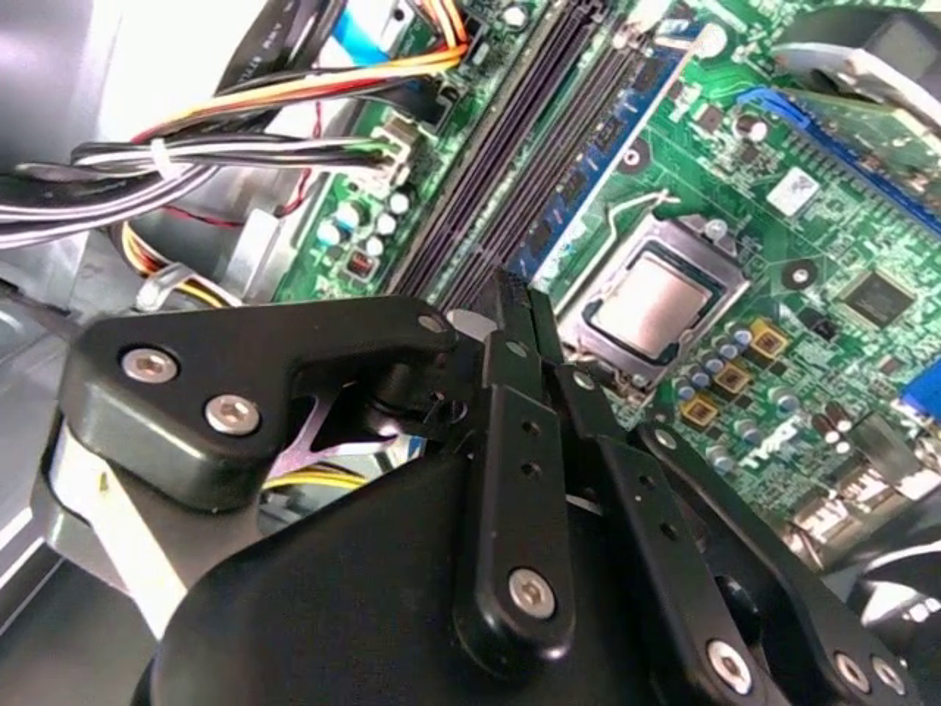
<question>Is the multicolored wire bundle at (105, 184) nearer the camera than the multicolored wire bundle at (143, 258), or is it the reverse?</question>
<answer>Out of the multicolored wire bundle at (105, 184) and the multicolored wire bundle at (143, 258), closest to the camera is the multicolored wire bundle at (105, 184).</answer>
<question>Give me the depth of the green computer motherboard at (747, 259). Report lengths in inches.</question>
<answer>In camera coordinates, the green computer motherboard at (747, 259) has a depth of 8.0 inches.</answer>
